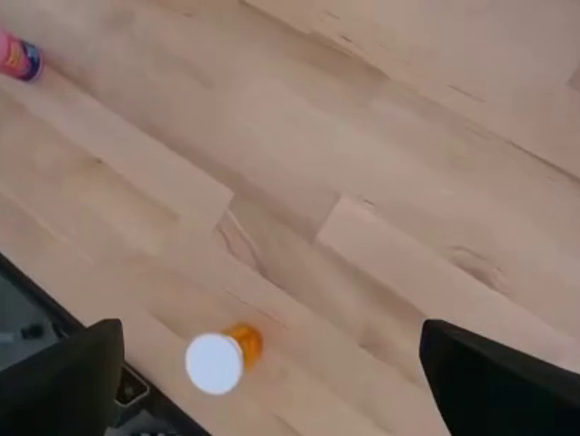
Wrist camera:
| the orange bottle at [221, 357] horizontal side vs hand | left |
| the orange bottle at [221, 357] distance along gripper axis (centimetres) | 19 |
